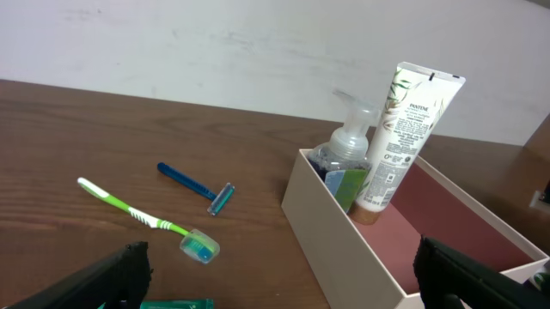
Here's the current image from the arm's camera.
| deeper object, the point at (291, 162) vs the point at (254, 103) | the point at (254, 103) |
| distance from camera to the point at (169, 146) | 44.6 centimetres |
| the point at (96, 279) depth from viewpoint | 7.0 centimetres |
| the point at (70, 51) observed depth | 49.4 centimetres |
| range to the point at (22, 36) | 46.9 centimetres |
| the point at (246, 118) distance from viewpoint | 59.6 centimetres |
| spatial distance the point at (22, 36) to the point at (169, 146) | 32.1 centimetres |
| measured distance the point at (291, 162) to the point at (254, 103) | 20.2 centimetres |
